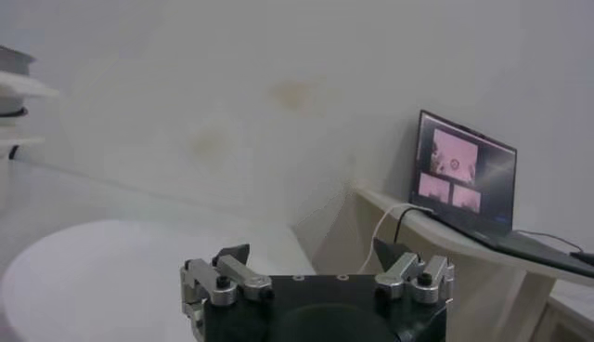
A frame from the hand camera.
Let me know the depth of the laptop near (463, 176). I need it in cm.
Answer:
It's about 83.3 cm away.
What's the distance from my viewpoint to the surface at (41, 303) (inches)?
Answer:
Close to 11.1 in.
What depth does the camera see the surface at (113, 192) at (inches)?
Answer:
Maybe 24.6 in.
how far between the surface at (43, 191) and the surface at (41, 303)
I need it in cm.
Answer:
That's roughly 33.2 cm.
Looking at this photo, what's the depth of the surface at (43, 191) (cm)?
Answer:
52.8 cm or so.
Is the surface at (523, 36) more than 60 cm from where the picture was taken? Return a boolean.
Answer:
True
